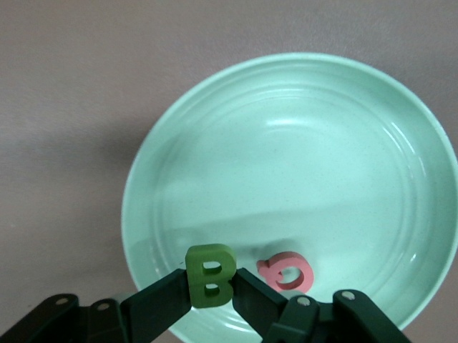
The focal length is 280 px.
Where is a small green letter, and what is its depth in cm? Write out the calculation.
Position in the image: (210, 294)
Edge pixels: (209, 244), (215, 306)
Apparent span = √((215 - 209)² + (306 - 244)²) = 62 px
Physical span ≈ 3.1 cm
Depth = focal length × physical span / apparent span = 280 × 3.1 / 62 = 14.0 cm
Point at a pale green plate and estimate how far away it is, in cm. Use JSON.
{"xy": [305, 153], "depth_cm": 17.3}
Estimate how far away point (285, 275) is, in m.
0.189
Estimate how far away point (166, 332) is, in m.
0.097
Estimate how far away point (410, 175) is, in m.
0.171
